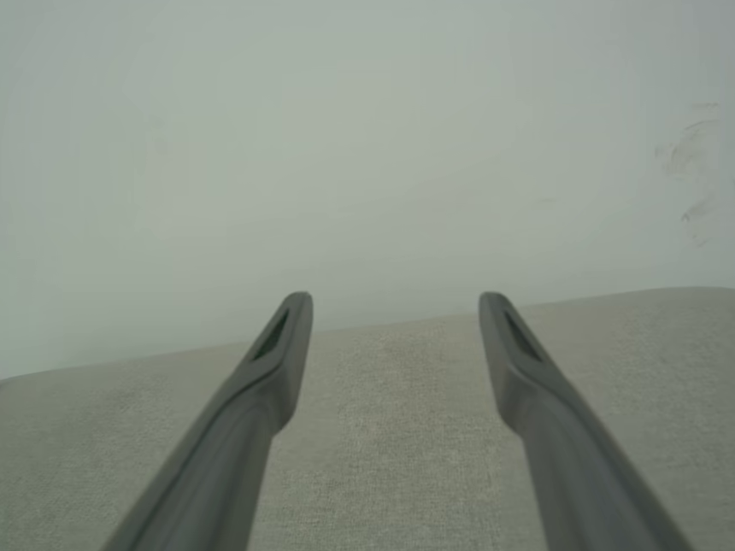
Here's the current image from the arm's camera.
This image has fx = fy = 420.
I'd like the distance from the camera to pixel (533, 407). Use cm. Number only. 8
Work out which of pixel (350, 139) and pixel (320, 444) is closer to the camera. pixel (320, 444)
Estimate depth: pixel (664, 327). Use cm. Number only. 37
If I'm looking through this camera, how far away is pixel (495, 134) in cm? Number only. 56
